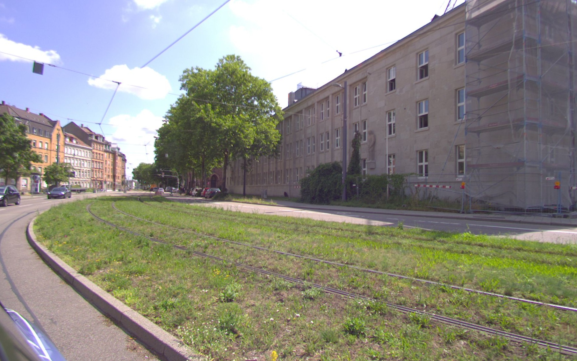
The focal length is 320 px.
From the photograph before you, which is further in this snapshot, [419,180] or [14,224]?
[419,180]

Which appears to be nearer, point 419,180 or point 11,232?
point 11,232

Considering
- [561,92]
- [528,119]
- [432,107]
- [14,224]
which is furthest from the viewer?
[432,107]

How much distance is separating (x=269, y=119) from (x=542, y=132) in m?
28.9

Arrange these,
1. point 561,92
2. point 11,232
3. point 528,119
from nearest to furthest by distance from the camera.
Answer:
1. point 11,232
2. point 528,119
3. point 561,92

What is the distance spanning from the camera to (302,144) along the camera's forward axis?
133 feet

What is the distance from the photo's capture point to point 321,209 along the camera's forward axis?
20680 mm

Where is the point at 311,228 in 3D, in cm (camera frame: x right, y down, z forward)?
(80, 161, 1106)

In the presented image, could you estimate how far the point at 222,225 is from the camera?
11347mm

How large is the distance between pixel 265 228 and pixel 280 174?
37.4 meters

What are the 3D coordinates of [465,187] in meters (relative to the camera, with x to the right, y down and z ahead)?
(8.99, 0.32, 16.16)

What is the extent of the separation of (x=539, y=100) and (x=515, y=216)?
18.3 ft

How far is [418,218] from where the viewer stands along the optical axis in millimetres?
15021

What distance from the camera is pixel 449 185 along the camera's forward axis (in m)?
20.5

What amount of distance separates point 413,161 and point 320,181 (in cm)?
697

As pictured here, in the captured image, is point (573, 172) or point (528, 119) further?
point (573, 172)

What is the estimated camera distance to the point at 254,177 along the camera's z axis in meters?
59.9

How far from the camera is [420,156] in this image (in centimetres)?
2333

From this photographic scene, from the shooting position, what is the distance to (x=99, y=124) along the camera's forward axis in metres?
22.0

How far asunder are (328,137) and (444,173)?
15311mm

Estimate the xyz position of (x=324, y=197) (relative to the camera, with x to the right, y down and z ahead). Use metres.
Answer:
(2.82, 1.30, 24.70)

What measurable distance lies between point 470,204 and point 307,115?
26.0 m

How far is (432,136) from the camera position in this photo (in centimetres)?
2179
